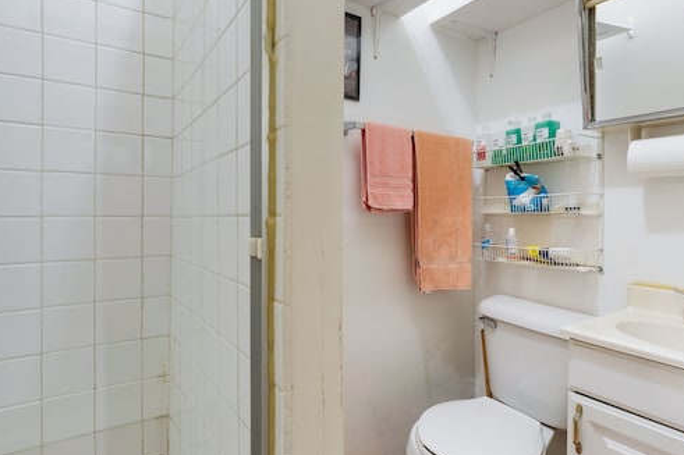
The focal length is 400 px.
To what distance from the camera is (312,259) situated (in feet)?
1.76

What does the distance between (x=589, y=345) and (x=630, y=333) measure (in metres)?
0.22

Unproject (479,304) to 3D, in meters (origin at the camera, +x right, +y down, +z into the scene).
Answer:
(0.59, 0.33, 1.76)

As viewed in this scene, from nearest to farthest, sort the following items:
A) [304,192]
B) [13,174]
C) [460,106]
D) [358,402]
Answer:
1. [304,192]
2. [13,174]
3. [358,402]
4. [460,106]

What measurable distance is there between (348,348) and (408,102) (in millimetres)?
1045

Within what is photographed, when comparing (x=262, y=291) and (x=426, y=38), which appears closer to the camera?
(x=262, y=291)

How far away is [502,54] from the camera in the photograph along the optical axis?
5.92 feet

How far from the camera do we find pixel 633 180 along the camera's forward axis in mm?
1401

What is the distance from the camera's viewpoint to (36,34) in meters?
0.98

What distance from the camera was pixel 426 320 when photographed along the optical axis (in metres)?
1.77

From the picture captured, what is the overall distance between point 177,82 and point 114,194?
0.36 metres

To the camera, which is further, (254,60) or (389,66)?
(389,66)

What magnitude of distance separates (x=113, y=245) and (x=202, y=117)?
503 millimetres

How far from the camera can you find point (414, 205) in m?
1.58

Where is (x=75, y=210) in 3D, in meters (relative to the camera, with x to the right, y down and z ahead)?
(-0.72, -0.05, 1.05)

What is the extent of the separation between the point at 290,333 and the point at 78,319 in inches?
33.3

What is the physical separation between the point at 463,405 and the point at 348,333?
495 millimetres

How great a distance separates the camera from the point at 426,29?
1745 mm

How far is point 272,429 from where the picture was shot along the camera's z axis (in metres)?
0.55

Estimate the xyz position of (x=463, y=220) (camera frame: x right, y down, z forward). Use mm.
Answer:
(492, -29, 1658)

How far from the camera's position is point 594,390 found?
1134 mm

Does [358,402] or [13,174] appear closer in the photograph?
[13,174]

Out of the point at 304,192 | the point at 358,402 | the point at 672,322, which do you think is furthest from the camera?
the point at 358,402
